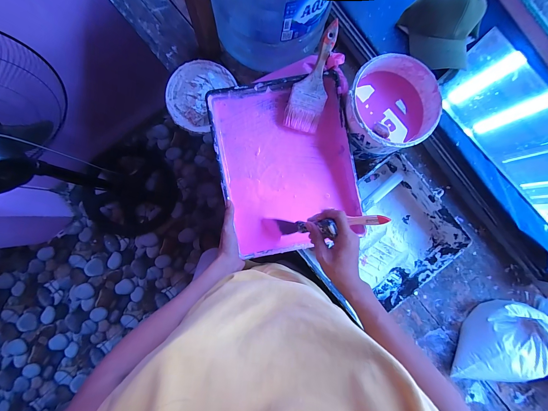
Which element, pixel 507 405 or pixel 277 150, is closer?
pixel 277 150

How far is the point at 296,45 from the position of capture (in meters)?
0.59

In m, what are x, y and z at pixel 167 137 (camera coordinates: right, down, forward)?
(-0.564, -0.361, 1.318)

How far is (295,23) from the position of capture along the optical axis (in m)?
0.47

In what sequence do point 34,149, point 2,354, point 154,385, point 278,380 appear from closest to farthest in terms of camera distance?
point 154,385 < point 278,380 < point 34,149 < point 2,354

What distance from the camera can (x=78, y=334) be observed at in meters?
1.26

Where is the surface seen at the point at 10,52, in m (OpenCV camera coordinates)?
(-0.578, -0.336, 0.549)

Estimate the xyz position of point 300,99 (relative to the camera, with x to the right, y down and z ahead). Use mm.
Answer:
(53, -217, 515)

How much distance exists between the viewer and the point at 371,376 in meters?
0.19

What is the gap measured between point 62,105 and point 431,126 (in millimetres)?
970

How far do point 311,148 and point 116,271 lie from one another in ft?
4.12

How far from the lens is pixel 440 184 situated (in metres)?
0.67

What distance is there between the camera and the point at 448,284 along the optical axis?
0.67m

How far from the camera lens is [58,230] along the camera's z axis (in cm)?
126.6

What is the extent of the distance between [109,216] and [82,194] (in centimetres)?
16.8

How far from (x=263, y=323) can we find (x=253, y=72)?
605 mm

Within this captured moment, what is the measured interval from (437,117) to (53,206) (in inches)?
58.35

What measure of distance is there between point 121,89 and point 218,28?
76.7cm

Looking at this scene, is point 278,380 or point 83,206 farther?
point 83,206

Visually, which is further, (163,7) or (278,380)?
(163,7)

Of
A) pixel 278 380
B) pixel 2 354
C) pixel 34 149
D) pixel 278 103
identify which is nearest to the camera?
pixel 278 380

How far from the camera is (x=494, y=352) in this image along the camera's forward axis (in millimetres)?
591

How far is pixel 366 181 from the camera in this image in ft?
2.15
